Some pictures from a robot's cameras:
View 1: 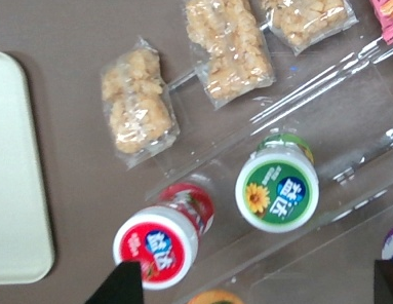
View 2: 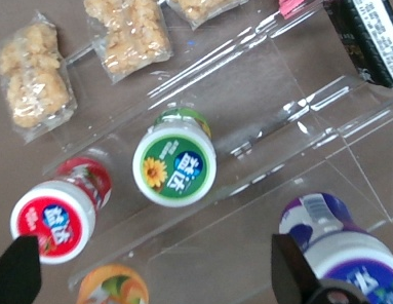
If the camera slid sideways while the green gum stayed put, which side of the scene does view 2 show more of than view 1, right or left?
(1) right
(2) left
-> (1)
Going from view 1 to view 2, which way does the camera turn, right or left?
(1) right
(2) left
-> (1)
